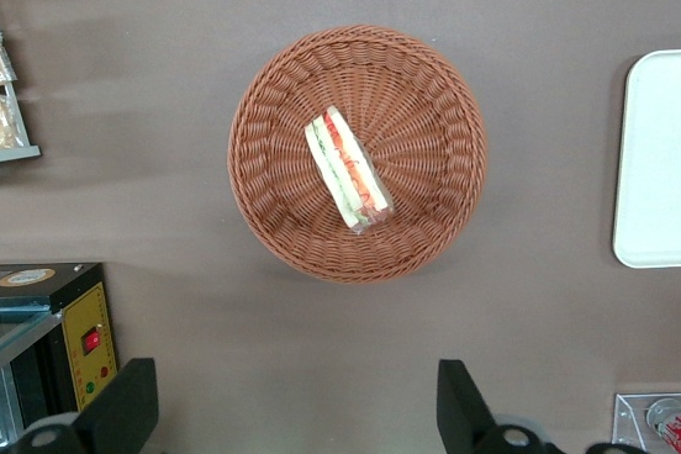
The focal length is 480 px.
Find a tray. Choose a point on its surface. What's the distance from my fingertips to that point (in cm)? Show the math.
Where the fingertips would meet: pixel (300, 367), depth ≈ 16.3 cm
Tray: pixel (671, 206), depth ≈ 59.5 cm
Forward = object depth - fingertip depth = 59.5 - 16.3 = 43.2 cm
Right of the fingertips ≈ 43.2 cm
Down from the fingertips ≈ -6.1 cm
Distance = √(forward² + right² + down²) = √(43.2² + 43.2² + (-6.1)²) = 61.4 cm
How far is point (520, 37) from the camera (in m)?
0.559
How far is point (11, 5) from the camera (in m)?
0.573
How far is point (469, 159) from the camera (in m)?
0.545
